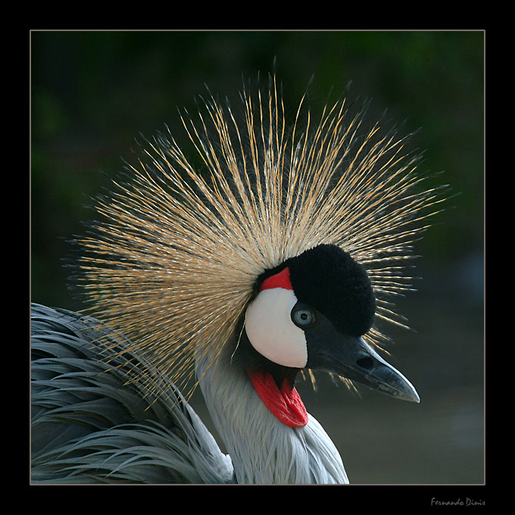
what's the real distance the grey crowned crane at (228, 301) to point (385, 176)
(in m) Digits only.
0.131

What is the true 3D distance from point (157, 344) to point (160, 174) (m)? Digits only.
0.104

What depth would a depth sensor at the camera report for the grey crowned crane (m)? Digits only.
0.635

What distance is point (160, 174) from the camera at (m)? Digits only.
0.656

distance from camera to point (157, 344) (m)? Digits only.
0.643

Quick one: depth of point (385, 176) (m)? Digits only.
0.675

Looking at this photo, what's the depth of point (213, 306) (m)? Digits only.
0.634

